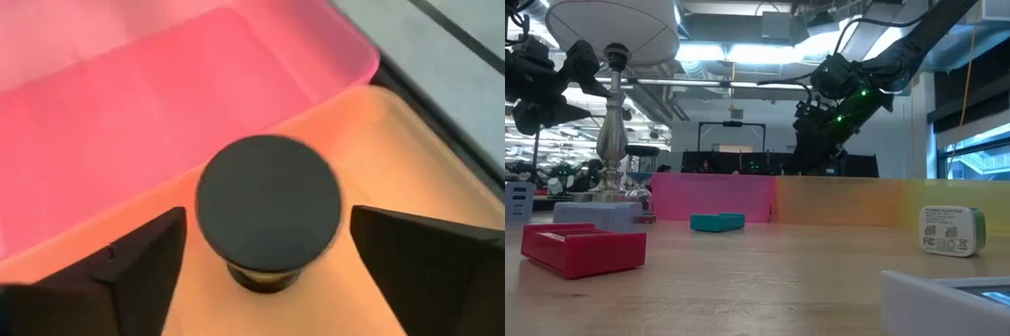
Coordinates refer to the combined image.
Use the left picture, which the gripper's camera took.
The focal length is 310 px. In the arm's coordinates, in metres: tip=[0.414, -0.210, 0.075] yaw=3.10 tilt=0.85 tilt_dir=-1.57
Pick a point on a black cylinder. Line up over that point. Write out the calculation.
Black cylinder: pixel (268, 207)
Spot straight below the gripper: (273, 221)
Error right in the image: about -0.002 m
Error up in the image: about -0.001 m
Image right, in the arm's axes = (cos(yaw), sin(yaw)) = (cos(3.10), sin(3.10)) = (-0.999, 0.042)
Image up, in the arm's axes = (-sin(yaw), cos(yaw)) = (-0.042, -0.999)
Move = error right * image right + error up * image up = -0.002 * (-0.999, 0.042) + (-0.001) * (-0.042, -0.999) = (0.002, 0.001) m
Goal = tip + move = (0.414, -0.210) + (0.002, 0.001) = (0.416, -0.209) m
Length of the move = sqrt(0.002^2 + 0.001^2) = 0.002 m
Lined up before moving (within 0.02 m)? 0.002 < 0.02, so yes
